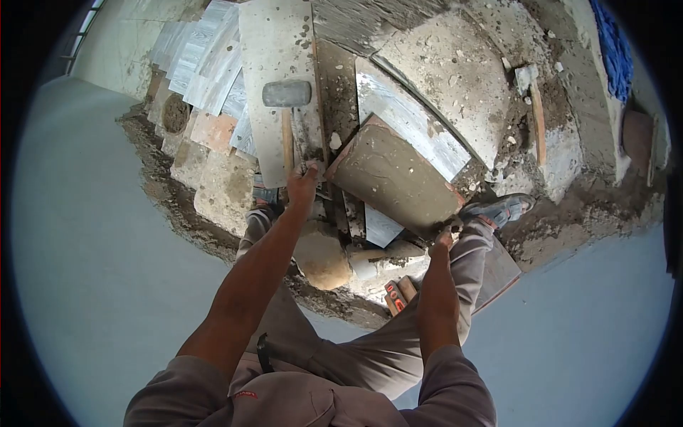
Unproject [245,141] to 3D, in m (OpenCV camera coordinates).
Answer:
(-0.332, -0.263, 0.622)

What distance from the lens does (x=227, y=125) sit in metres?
0.684

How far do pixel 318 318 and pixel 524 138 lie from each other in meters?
1.082

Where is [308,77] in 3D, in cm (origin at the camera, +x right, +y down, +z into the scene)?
(-10.0, -37.5, 47.0)

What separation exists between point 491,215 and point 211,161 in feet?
3.817

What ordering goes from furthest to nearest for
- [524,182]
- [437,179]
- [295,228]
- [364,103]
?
[524,182], [437,179], [364,103], [295,228]

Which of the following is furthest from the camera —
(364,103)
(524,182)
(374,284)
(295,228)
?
(374,284)

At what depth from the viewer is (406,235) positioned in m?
0.721

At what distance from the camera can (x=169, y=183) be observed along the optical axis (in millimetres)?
982

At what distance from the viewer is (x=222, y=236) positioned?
3.208 ft

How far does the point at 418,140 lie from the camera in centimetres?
49.6

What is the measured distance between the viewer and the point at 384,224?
65.4cm

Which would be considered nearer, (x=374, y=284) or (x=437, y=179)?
(x=437, y=179)

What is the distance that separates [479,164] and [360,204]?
0.378m

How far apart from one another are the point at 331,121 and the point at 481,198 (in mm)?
561

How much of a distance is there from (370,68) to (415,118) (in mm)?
158

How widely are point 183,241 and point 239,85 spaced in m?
0.704

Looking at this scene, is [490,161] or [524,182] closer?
[490,161]

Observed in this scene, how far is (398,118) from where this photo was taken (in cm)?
45.8

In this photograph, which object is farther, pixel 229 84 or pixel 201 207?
pixel 201 207

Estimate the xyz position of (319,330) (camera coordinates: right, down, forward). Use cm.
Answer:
(-11.9, 46.4, 85.7)

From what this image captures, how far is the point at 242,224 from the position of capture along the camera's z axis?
3.369 feet

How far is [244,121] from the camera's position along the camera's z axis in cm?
58.6
